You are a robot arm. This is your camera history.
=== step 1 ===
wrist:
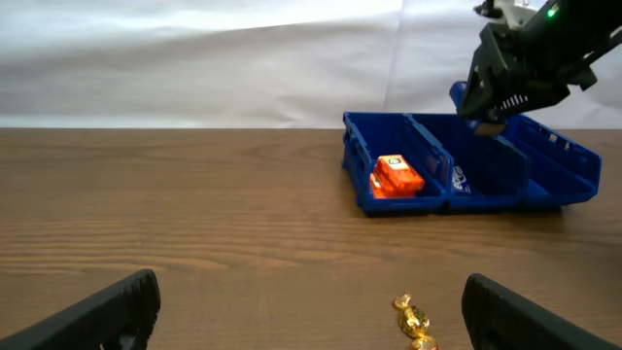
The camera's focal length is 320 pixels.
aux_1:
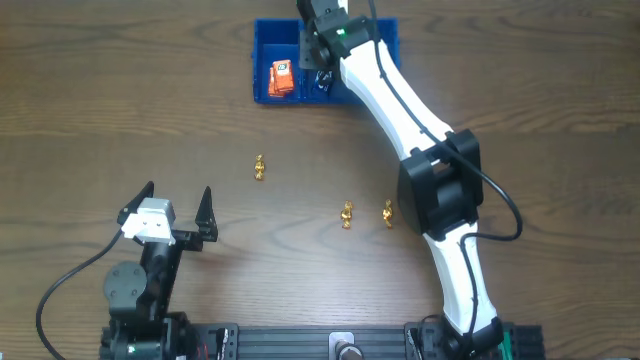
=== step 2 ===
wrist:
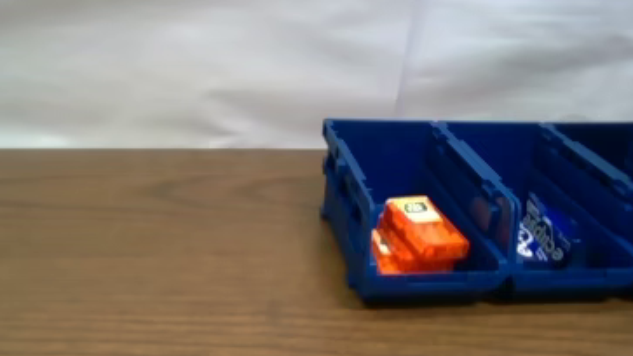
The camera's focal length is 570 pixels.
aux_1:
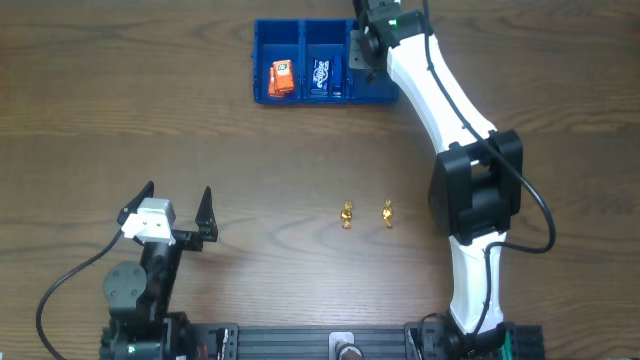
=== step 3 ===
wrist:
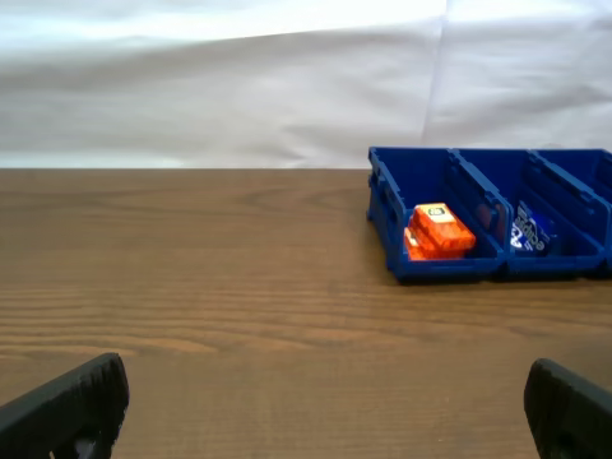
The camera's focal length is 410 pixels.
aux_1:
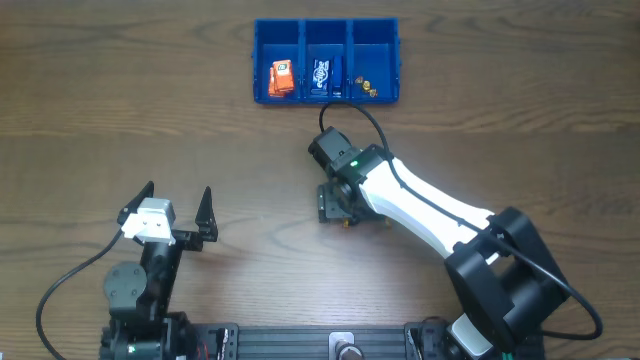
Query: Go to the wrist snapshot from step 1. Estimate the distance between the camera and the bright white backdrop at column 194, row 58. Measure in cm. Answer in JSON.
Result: {"answer_cm": 53.2}
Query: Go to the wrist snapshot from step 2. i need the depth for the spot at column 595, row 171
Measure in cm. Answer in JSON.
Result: {"answer_cm": 45.0}
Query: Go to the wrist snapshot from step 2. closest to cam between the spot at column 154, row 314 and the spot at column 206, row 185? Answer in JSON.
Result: {"answer": "spot at column 154, row 314"}
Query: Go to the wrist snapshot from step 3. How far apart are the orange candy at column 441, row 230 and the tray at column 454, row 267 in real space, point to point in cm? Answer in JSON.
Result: {"answer_cm": 3.8}
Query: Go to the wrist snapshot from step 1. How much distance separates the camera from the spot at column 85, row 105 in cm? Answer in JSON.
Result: {"answer_cm": 55.5}
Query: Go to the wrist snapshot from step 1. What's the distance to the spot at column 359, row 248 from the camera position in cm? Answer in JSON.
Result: {"answer_cm": 34.6}
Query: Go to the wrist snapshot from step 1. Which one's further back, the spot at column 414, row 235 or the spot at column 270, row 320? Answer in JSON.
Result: {"answer": "spot at column 414, row 235"}
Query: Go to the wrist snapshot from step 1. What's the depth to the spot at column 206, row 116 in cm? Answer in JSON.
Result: {"answer_cm": 58.3}
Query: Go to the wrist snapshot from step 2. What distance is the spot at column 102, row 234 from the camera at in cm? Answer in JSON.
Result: {"answer_cm": 44.0}
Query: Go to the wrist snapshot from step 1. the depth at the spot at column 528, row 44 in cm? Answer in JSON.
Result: {"answer_cm": 28.3}
